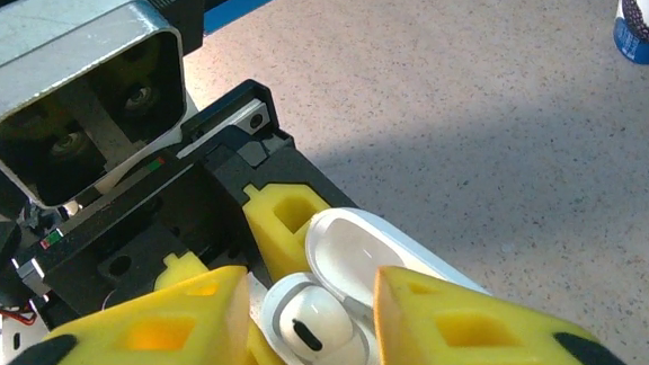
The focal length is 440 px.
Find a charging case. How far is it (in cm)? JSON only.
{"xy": [349, 241], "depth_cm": 10.9}
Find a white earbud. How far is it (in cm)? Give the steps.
Location: (319, 329)
Opposite edges: (303, 358), (347, 314)
Apparent span = sqrt((347 - 303)^2 + (358 - 314)^2) = 62 px
Real span ≈ 1.4 cm
Distance = focal length * real span / apparent span = 440 * 1.4 / 62 = 9.9 cm
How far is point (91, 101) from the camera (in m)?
0.089
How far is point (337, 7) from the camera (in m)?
0.591
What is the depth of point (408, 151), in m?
0.419
